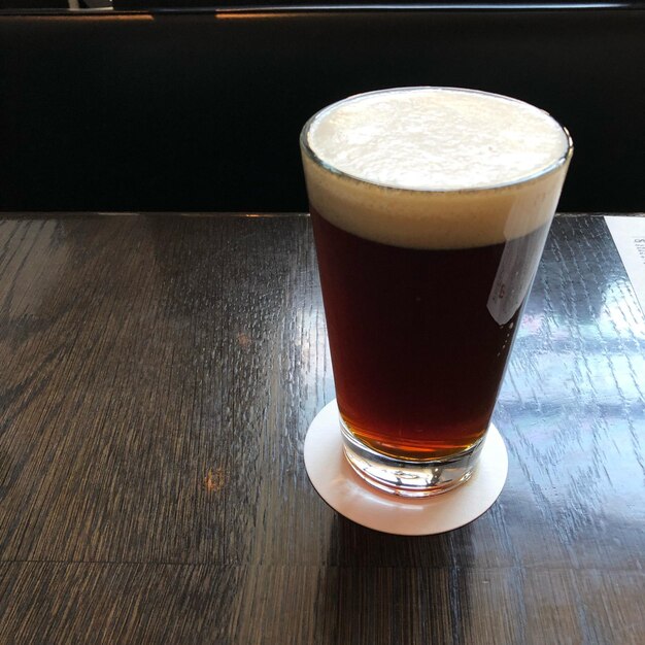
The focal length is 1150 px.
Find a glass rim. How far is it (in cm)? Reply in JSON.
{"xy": [434, 191], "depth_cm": 38.1}
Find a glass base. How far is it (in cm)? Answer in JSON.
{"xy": [409, 470], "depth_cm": 46.2}
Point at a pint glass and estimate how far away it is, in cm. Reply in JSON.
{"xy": [428, 267], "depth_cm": 39.8}
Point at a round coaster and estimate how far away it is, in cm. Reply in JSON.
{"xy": [393, 505], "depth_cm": 46.2}
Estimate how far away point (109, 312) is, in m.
0.579
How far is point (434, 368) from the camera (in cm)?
42.6
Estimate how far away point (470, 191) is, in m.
0.381
